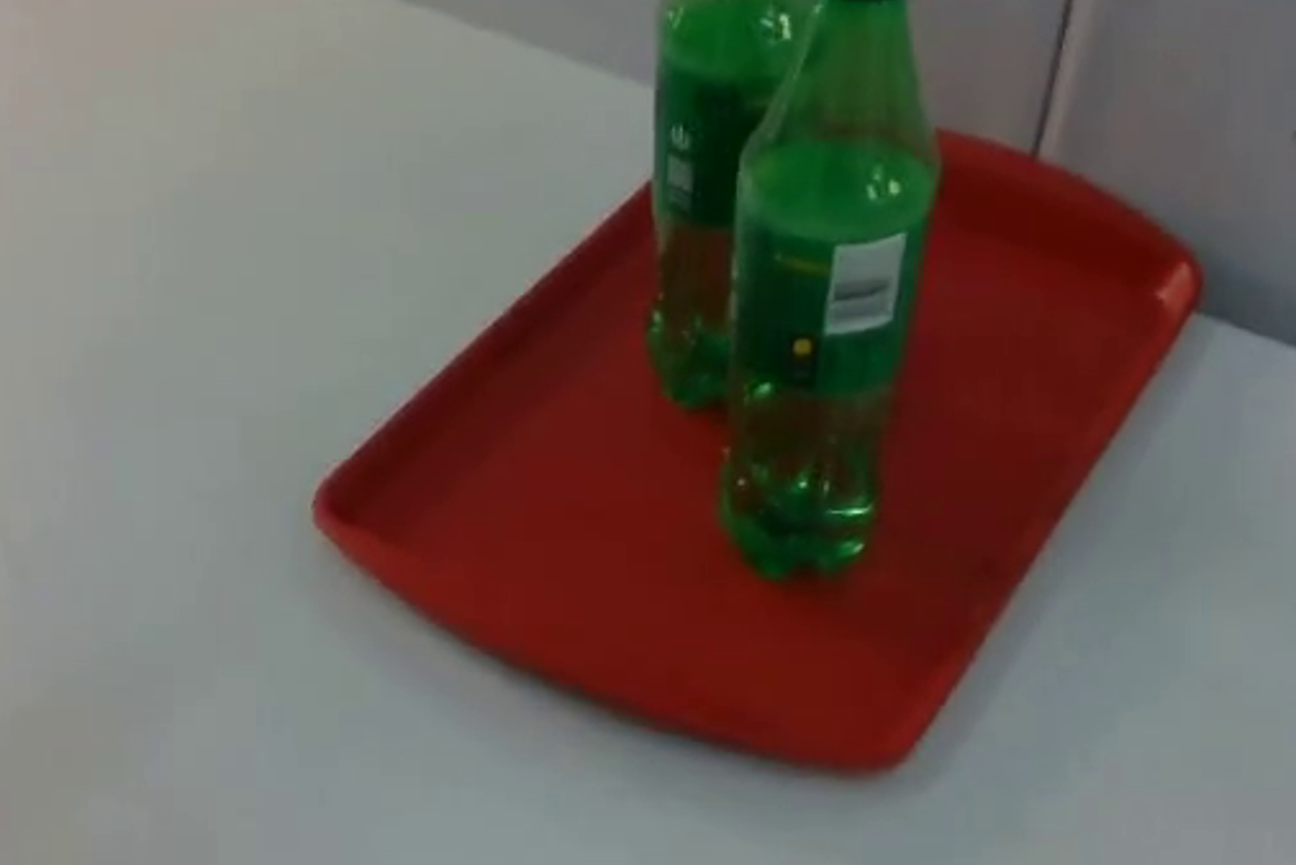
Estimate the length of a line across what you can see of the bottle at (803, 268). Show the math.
True span ≈ 5.8 cm
Edges: (736, 264), (918, 277)
Apparent span = sqrt((918 - 736)^2 + (277 - 264)^2) = 182 px
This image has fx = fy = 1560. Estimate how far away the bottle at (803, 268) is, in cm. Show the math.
Distance from the camera = focal length * true span / apparent span = 1560 * 5.8 / 182 = 49.7 cm
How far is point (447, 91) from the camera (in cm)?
86.0
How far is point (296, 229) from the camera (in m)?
0.775
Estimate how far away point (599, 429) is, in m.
0.660
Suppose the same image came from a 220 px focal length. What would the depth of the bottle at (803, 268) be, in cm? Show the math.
Distance from the camera = focal length * true span / apparent span = 220 * 5.8 / 182 = 7.0 cm
